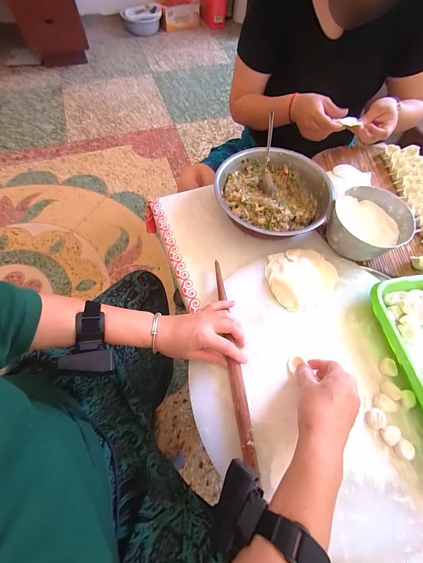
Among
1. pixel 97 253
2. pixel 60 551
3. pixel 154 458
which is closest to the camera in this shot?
pixel 60 551

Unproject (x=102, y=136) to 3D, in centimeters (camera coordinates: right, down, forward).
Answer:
(-70.1, -93.5, 158.5)

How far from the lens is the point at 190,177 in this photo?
775 mm

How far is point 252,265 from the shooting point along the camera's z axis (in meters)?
0.495

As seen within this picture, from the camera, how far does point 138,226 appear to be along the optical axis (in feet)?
4.225

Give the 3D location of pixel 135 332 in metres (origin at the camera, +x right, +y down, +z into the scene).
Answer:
(-0.111, 0.074, 0.365)

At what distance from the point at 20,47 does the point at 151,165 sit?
1554mm

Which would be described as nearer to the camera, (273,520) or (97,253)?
(273,520)

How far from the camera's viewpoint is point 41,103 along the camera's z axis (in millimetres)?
1697

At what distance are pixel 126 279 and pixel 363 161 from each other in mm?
689

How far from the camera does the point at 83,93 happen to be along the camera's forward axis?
70.19 inches

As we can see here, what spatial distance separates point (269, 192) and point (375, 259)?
10.60 inches

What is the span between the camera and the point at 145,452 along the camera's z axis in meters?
0.431

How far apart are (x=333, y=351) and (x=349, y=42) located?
75.2 cm

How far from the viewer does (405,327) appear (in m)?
0.434

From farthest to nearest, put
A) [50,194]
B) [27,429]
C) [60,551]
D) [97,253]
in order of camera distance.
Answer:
1. [50,194]
2. [97,253]
3. [27,429]
4. [60,551]

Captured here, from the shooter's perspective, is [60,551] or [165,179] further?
[165,179]

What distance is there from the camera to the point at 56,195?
1.357 meters

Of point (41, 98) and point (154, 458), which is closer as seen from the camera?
point (154, 458)

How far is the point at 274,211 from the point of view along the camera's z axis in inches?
20.53

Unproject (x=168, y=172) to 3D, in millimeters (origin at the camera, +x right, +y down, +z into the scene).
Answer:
(-265, -671, 1521)

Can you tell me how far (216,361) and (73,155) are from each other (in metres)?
1.638

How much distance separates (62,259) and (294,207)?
1113 mm
